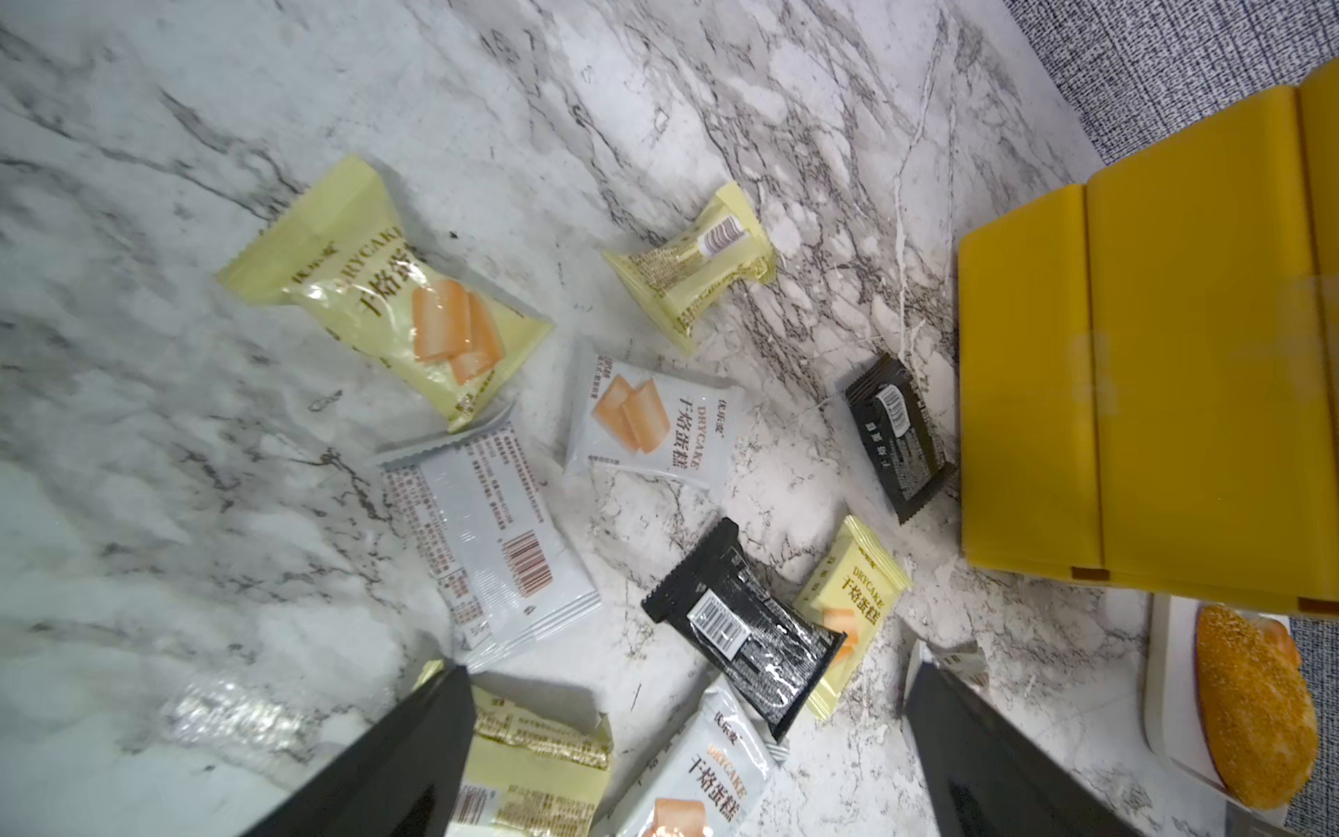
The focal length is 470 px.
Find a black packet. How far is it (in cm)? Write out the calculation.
Location: (774, 652)
Opposite edges: (682, 560), (813, 687)
Size in pixels = √((813 − 682)² + (687 − 560)²) = 182 px
Actual size ≈ 7.8 cm
Distance from the camera = focal length × actual size ÷ size in pixels = 470 × 7.8 ÷ 182 = 20.1 cm
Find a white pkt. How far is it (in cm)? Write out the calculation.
Location: (513, 582)
Opposite edges: (449, 437), (534, 641)
Size in pixels = √((534 − 449)² + (641 − 437)²) = 221 px
Actual size ≈ 7.8 cm
Distance from the camera = focal length × actual size ÷ size in pixels = 470 × 7.8 ÷ 221 = 16.6 cm
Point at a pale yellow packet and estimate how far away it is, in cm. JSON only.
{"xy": [332, 259], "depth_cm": 13.9}
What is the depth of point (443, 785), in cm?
8.4
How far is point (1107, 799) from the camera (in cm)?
35.4
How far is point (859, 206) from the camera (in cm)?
28.8
